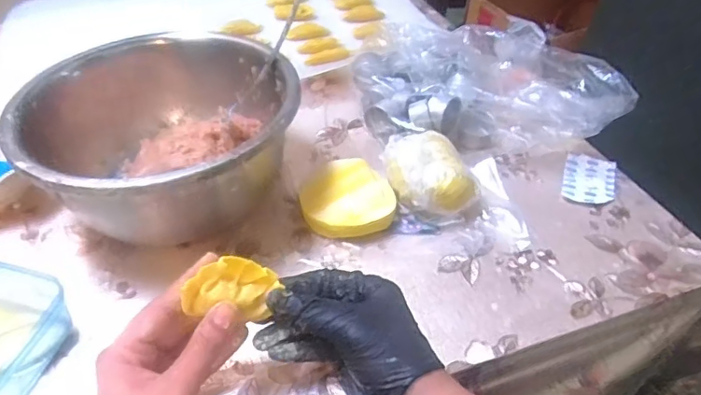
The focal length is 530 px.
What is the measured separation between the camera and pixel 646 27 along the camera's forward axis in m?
1.44

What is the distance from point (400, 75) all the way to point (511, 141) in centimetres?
15.0

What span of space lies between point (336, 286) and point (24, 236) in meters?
0.33

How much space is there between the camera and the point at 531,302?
1.436ft

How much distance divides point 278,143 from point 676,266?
1.203 ft

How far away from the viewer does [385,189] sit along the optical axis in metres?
0.52

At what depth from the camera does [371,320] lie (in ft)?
1.16

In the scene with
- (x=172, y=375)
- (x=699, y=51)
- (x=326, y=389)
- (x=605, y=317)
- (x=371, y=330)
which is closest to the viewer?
(x=172, y=375)

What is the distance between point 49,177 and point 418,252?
30.7cm

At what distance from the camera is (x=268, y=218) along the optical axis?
522mm

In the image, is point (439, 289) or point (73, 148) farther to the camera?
point (73, 148)

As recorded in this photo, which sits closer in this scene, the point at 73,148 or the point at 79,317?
the point at 79,317

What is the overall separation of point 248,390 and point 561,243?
30.0cm

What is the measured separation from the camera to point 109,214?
45.5 centimetres

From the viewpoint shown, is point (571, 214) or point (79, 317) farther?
point (571, 214)

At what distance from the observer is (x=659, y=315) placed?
17.87 inches

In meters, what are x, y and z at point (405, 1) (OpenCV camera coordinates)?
(0.091, -0.324, 0.883)

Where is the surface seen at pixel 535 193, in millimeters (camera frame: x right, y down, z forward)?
(186, -4, 538)

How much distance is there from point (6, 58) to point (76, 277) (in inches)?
19.27

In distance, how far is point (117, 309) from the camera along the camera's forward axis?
1.450 ft

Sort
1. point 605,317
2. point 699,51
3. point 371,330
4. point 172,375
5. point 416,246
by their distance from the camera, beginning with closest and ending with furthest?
1. point 172,375
2. point 371,330
3. point 605,317
4. point 416,246
5. point 699,51

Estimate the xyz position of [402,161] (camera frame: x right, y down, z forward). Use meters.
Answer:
(0.050, -0.035, 0.512)

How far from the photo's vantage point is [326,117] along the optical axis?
25.35 inches
